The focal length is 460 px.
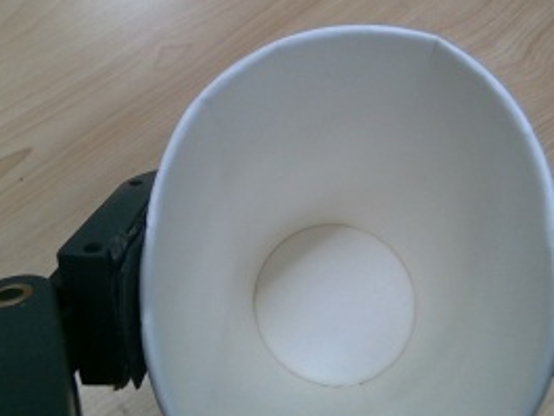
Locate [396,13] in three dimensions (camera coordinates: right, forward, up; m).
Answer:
(0.058, 0.218, 0.095)

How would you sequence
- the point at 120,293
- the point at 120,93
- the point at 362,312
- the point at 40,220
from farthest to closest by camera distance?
1. the point at 120,93
2. the point at 40,220
3. the point at 362,312
4. the point at 120,293

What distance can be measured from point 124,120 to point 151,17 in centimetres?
5.8

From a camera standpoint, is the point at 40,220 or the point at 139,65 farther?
the point at 139,65

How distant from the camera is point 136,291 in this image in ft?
0.249

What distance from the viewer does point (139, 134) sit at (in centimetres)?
19.1

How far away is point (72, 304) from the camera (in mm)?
70

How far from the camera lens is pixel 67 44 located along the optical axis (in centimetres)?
20.8

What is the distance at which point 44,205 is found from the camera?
17.8cm

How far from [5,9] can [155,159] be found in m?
0.115

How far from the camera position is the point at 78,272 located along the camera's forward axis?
0.069 metres

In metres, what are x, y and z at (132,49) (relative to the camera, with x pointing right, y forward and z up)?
(-0.067, 0.207, 0.073)

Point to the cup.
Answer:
(352, 245)

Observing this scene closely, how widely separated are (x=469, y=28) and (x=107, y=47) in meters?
0.172

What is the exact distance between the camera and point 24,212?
0.581ft

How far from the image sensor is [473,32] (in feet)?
0.705

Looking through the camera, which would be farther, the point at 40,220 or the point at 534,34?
the point at 534,34

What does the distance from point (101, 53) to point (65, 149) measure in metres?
0.051
